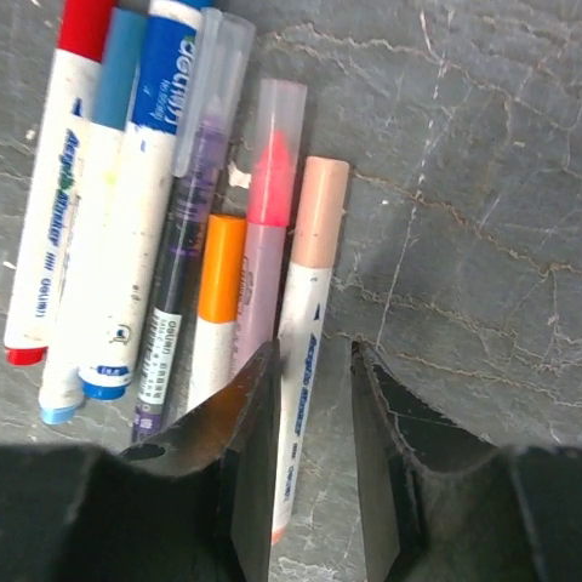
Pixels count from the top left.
For the pink pen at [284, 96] versus the peach cap at [326, 172], the item nearer the tool tip is the peach cap.
Compared with the jaws, the blue cap at [101, 393] is off to the left.
The camera sees the blue cap at [101, 393] at a depth of 15.5 cm.
